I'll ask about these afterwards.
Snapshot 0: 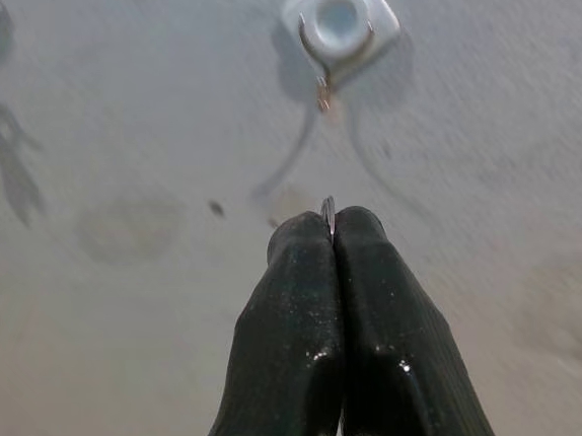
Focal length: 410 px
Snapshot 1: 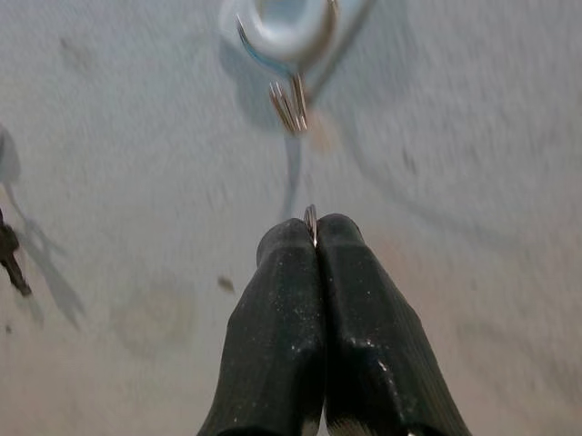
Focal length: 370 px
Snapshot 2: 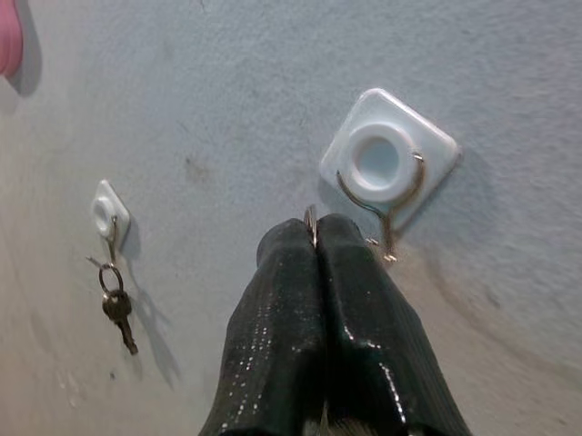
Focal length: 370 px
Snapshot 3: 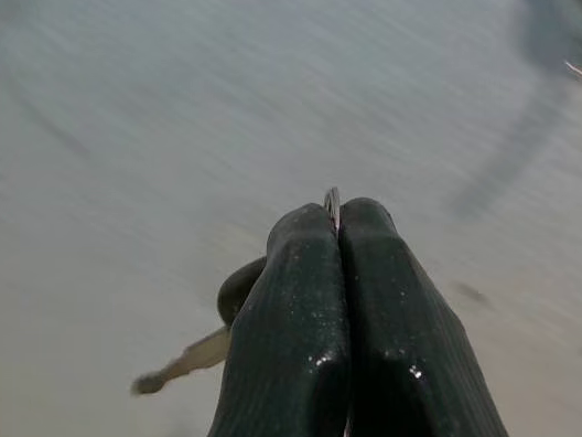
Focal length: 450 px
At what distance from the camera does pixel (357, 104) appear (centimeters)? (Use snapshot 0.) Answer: It's about 19.2 cm away.
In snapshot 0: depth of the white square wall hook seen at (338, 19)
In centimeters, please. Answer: Depth: 17.7 cm.
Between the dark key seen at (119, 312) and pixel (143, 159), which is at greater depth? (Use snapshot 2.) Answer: The farther one is the dark key seen at (119, 312).
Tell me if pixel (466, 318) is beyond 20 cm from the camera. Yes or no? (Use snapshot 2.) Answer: no
